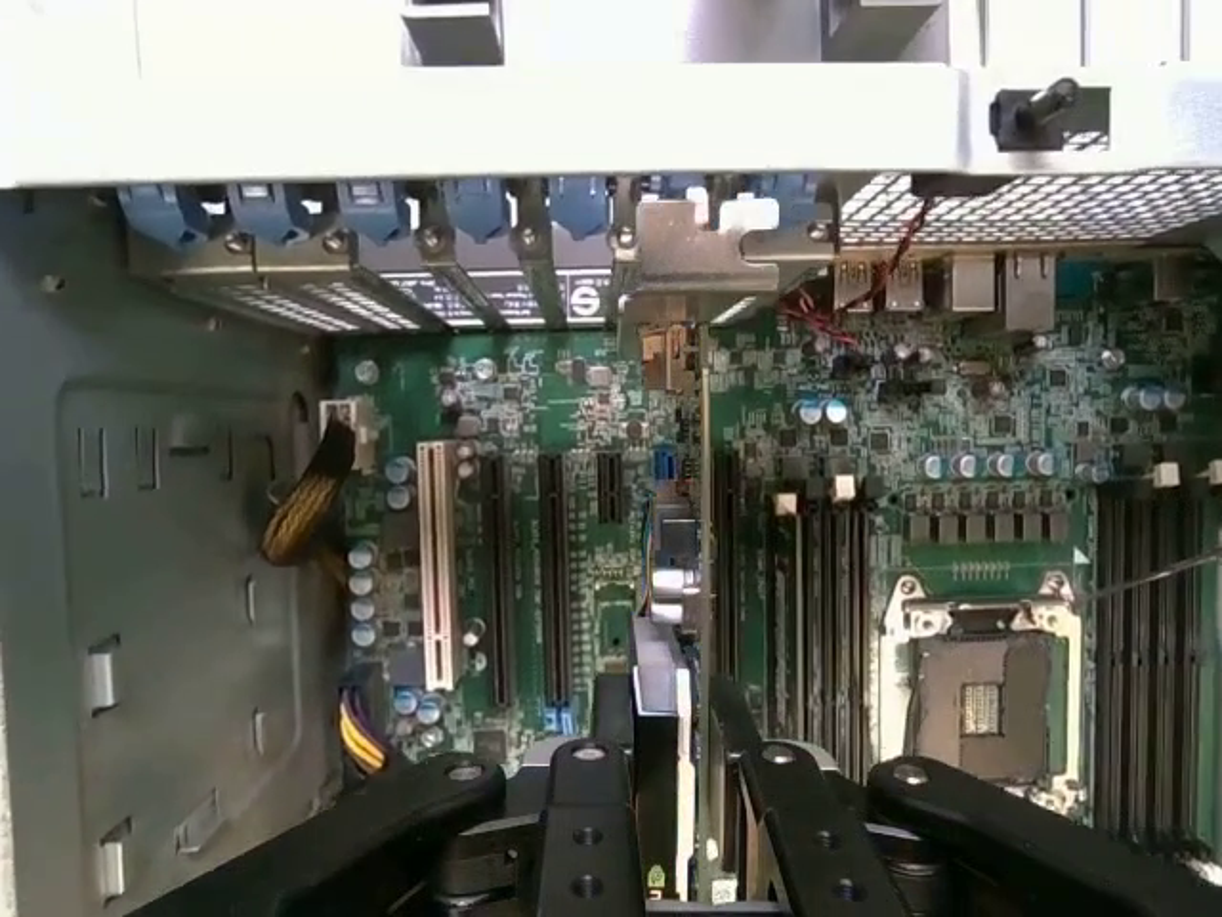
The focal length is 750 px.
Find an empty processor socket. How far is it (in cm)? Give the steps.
Pixel: (982, 696)
Edges: (916, 703), (1047, 709)
Apparent size = sqrt((1047 - 916)**2 + (709 - 703)**2) = 131 px
True size ~ 5.0 cm
Depth = focal length * true size / apparent size = 750 * 5.0 / 131 = 28.6 cm
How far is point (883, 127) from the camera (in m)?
0.117
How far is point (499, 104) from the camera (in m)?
0.115
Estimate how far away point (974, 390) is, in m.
0.271
